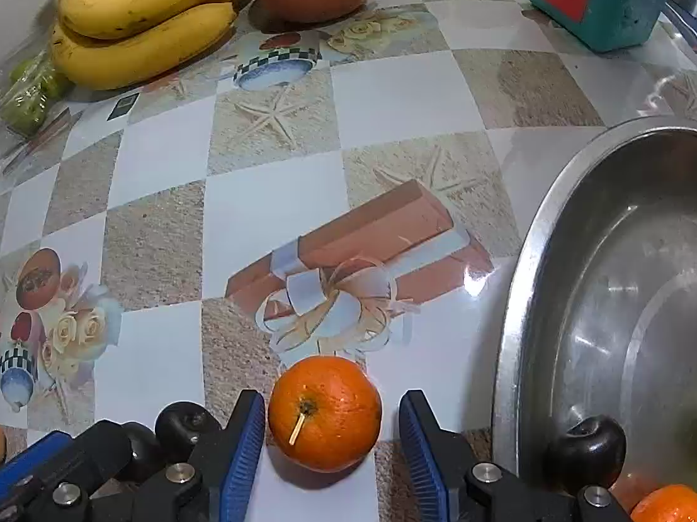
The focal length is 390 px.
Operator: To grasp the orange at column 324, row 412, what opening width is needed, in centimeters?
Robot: Approx. 3.5 cm.
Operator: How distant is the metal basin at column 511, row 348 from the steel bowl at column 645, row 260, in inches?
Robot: Approx. 3.5 in.
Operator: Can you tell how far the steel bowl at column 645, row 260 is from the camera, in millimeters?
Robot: Approx. 121 mm.
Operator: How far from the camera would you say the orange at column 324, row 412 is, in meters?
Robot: Approx. 0.108 m.
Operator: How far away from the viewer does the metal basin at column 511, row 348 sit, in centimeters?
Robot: Approx. 9.8 cm.
